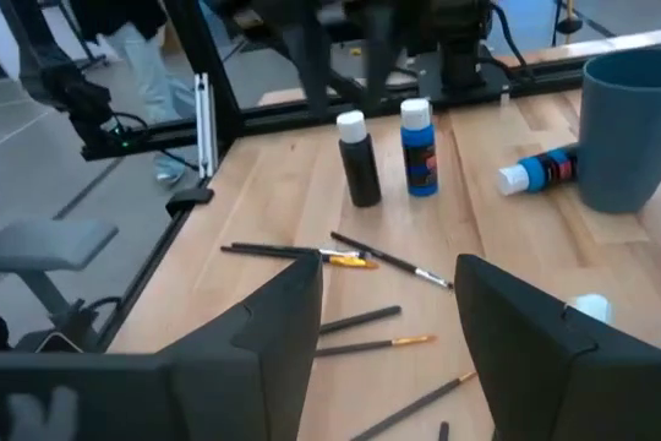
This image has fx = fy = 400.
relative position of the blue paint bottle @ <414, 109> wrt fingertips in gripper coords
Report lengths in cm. Right by 4.1 cm / up by 2.5 cm / forward by 28.6 cm.
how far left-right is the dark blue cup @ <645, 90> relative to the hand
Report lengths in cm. Right by 18.8 cm.
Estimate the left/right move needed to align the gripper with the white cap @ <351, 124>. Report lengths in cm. Left by 1.7 cm.
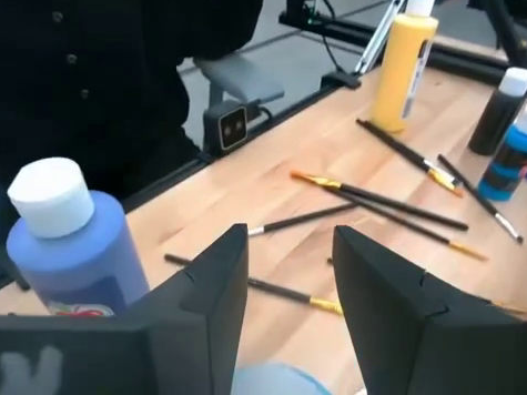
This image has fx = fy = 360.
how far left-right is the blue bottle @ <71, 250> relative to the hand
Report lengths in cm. Left by 8.9 cm.
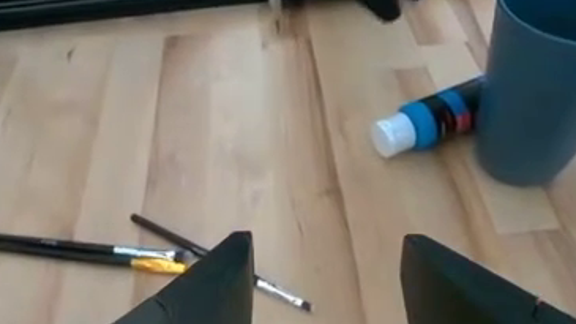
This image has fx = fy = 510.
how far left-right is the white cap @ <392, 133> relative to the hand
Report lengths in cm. Right by 6.0 cm.
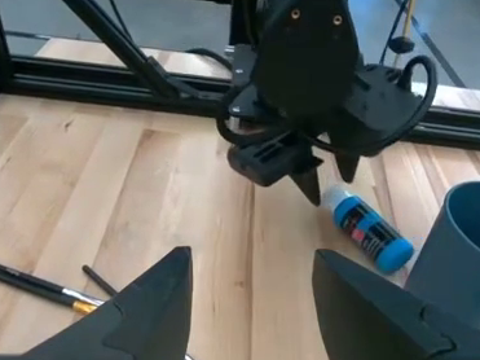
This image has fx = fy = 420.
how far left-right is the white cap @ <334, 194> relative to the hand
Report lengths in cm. Right by 10.7 cm.
